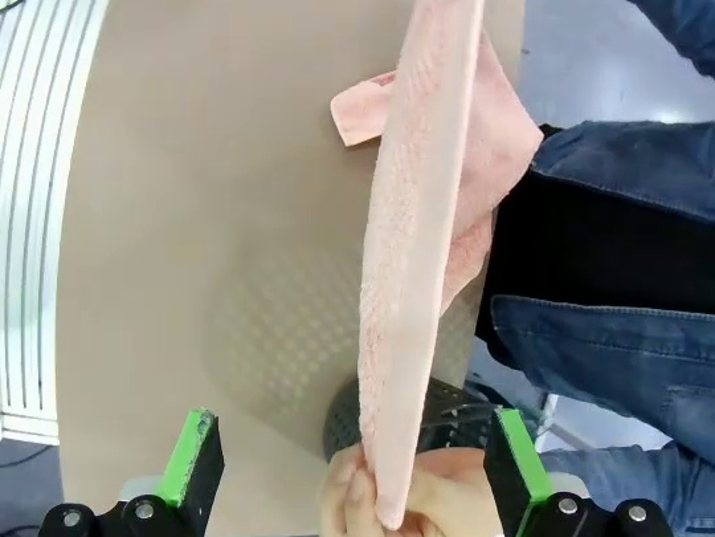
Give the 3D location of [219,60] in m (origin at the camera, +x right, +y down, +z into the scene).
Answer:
(-0.168, -0.259, 0.538)

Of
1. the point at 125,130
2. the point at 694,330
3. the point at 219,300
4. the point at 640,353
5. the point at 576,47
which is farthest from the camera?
the point at 576,47

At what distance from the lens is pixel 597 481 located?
0.35 meters

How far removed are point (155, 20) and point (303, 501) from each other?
706mm

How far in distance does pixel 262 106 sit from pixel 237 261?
19.7 centimetres

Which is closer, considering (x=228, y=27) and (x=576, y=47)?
(x=228, y=27)

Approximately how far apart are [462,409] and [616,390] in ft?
0.63

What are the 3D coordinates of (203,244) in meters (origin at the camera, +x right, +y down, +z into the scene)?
(-0.188, -0.031, 0.566)

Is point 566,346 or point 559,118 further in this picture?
point 559,118

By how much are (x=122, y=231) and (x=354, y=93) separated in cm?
33.6

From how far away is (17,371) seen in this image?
0.61 meters

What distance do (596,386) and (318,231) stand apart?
401mm

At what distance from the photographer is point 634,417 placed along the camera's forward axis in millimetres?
475

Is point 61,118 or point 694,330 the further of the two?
point 61,118

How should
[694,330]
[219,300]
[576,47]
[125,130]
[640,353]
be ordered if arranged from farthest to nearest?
[576,47]
[219,300]
[125,130]
[640,353]
[694,330]

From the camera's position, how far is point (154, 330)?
55.8 centimetres

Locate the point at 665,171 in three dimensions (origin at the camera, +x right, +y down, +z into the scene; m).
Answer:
(0.354, -0.115, 0.465)

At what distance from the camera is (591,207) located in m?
0.55

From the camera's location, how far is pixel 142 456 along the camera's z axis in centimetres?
57.1

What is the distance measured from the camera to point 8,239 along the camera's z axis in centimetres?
58.9

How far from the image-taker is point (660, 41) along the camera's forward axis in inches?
79.94

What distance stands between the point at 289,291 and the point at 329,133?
0.691 feet

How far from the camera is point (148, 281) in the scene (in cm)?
54.8
